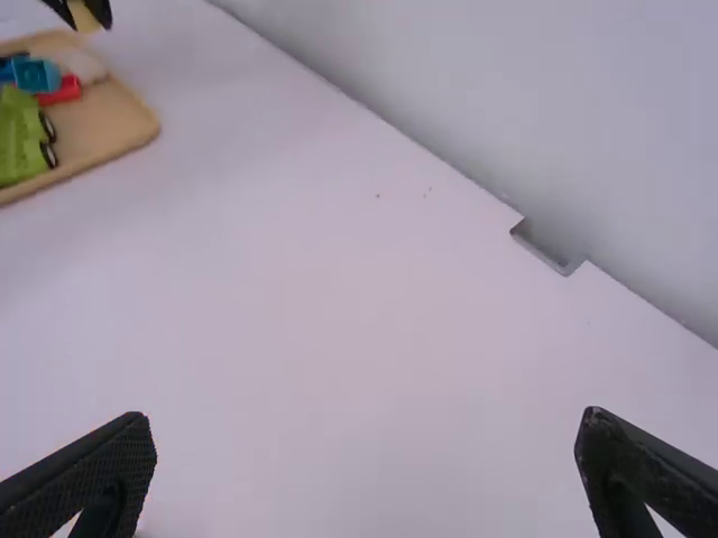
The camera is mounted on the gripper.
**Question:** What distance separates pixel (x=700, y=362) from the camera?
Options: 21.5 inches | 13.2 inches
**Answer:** 13.2 inches

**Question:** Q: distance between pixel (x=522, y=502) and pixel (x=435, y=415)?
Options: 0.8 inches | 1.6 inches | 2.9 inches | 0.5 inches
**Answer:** 2.9 inches

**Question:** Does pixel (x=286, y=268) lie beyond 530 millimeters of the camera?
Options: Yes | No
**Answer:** No

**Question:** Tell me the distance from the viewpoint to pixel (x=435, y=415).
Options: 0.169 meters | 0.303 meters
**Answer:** 0.303 meters

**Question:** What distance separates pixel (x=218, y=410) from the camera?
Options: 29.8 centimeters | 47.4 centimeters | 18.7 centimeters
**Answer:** 29.8 centimeters

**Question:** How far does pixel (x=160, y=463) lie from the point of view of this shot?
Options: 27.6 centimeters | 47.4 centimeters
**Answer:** 27.6 centimeters

